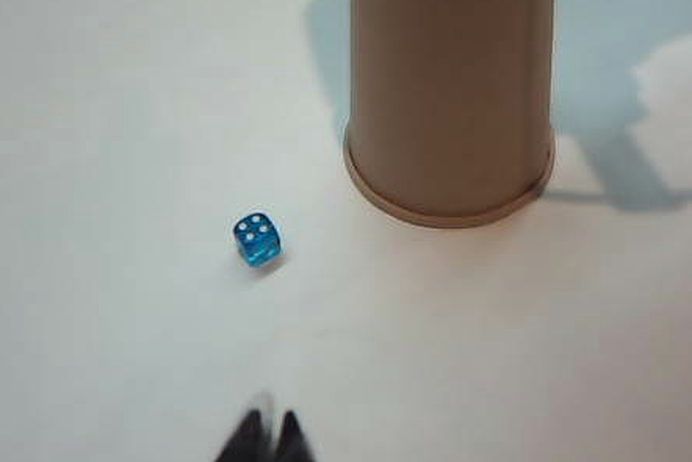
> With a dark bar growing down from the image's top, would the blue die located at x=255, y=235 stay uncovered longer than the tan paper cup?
yes
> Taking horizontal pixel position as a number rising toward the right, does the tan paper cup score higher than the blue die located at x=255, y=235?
yes
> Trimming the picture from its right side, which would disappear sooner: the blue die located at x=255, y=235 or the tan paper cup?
the tan paper cup
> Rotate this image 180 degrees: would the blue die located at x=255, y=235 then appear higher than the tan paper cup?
yes
